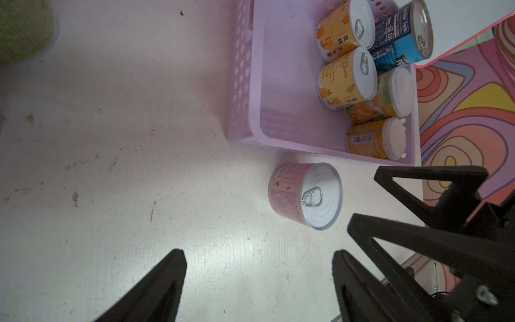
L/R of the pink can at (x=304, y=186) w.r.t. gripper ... right
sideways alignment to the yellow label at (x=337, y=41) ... right by 124 millimetres
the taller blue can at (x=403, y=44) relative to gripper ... right by 219 millimetres / up by 110 millimetres / forward by 253 millimetres
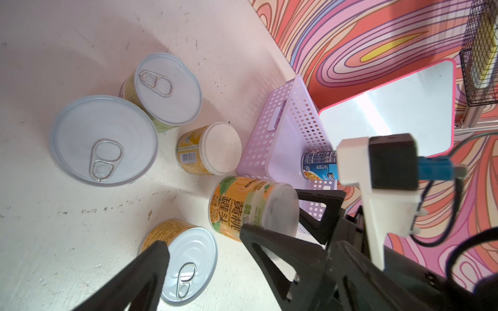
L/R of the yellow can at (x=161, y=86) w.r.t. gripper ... left
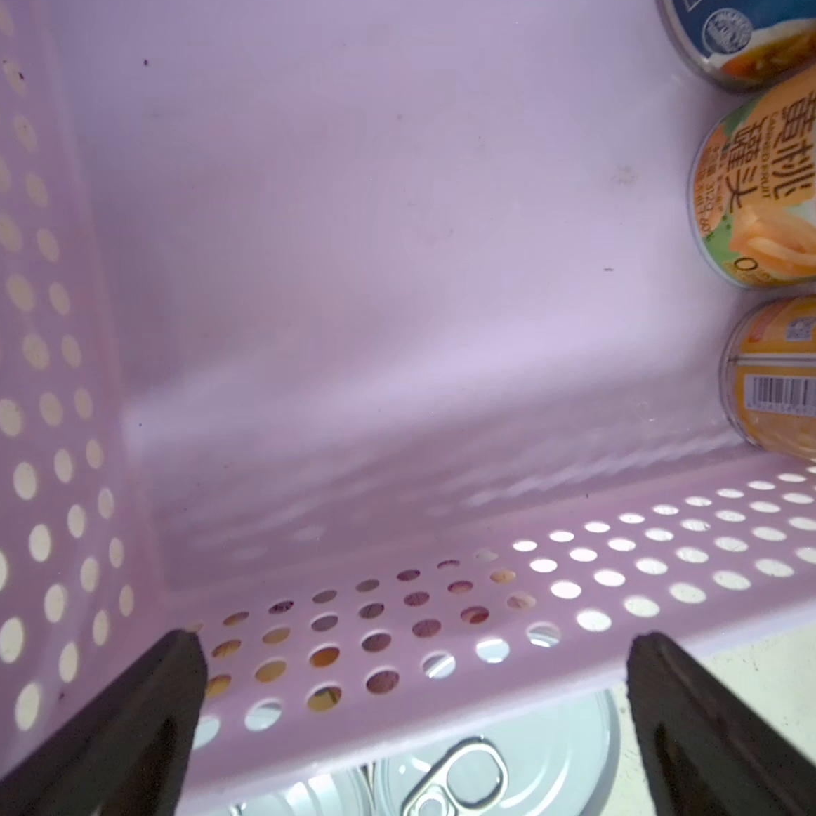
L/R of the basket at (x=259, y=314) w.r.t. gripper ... left
